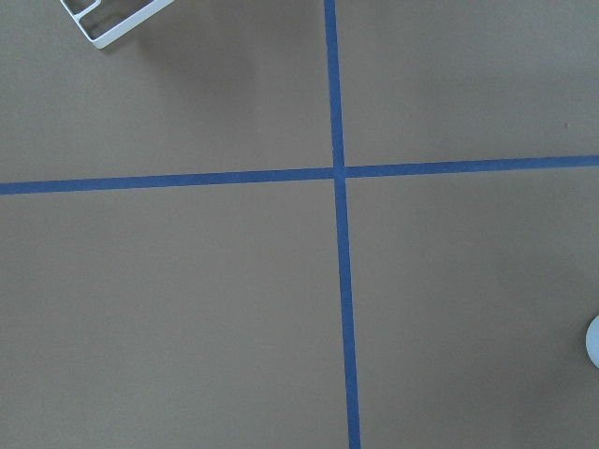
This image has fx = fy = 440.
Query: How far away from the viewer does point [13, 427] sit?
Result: 37.0 cm
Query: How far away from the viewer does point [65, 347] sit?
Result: 37.3 cm
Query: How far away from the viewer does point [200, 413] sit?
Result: 37.3 cm
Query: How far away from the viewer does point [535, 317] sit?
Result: 38.1 cm
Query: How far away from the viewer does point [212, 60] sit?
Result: 38.3 cm
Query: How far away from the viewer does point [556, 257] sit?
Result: 38.3 cm
